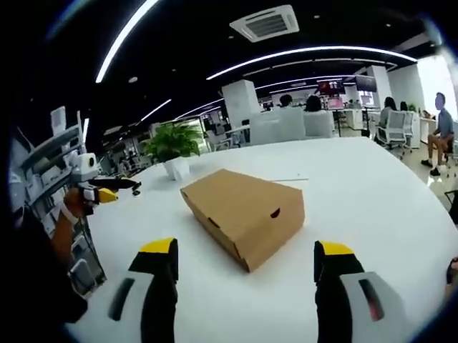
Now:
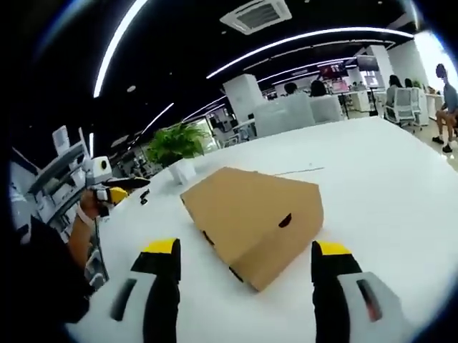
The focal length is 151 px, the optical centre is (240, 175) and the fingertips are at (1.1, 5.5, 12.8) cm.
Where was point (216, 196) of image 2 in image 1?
[217, 192]
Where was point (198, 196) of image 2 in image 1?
[200, 190]
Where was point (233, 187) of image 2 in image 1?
[232, 186]
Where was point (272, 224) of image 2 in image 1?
[265, 213]
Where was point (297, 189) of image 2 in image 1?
[284, 192]
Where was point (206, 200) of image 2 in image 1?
[208, 194]
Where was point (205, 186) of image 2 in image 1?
[206, 183]
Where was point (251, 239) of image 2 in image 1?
[250, 223]
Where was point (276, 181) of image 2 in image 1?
[268, 184]
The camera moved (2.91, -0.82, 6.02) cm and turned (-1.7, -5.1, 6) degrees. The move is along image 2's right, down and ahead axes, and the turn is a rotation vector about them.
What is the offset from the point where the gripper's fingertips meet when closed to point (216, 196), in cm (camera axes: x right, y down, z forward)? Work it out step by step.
In image 1: (217, 192)
Lens distortion: small
With the camera's turn undone = (217, 192) rotated by (1.7, 5.1, -6) degrees = (232, 189)
Parallax in x = 232 − 216 = 16 px
Pixels from centre = 232 − 240 = -8 px
Depth = (focal length × move right − pixels from centre × move ahead) / parallax = (151 × 2.91 − (-8) × 6.02) / 16 = (439.41 − (-48.16)) / 16 = 487.57 / 16 = 30.5 cm
Right of the camera = (x − centre x) × depth / focal length = (216 − 240) × 30.5 / 151 = -4.8 cm
Down from the camera = (y − centre y) × depth / focal length = (196 − 175) × 30.5 / 151 = 4.2 cm
From the fingertips = (right, down, depth) − fingertips = (-4.8, 4.2, 30.5) − (1.1, 5.5, 12.8) = (-5.9, -1.3, 17.7) cm
If I closed now, would that point be between the fingertips? no
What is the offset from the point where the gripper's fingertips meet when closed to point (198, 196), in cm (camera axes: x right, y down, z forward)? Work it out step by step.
In image 1: (200, 190)
Lens distortion: small
With the camera's turn undone = (200, 190) rotated by (1.7, 5.1, -6) degrees = (216, 189)
Parallax in x = 216 − 198 = 18 px
Pixels from centre = 216 − 240 = -24 px
Depth = (focal length × move right − pixels from centre × move ahead) / parallax = (151 × 2.91 − (-24) × 6.02) / 18 = (439.41 − (-144.48)) / 18 = 583.89 / 18 = 32.4 cm
Right of the camera ≈ -9.2 cm
Down from the camera ≈ 4.6 cm
From the fingertips = (right, down, depth) − fingertips = (-9.2, 4.6, 32.4) − (1.1, 5.5, 12.8) = (-10.3, -0.9, 19.6) cm
If I closed now, would that point be between the fingertips? no
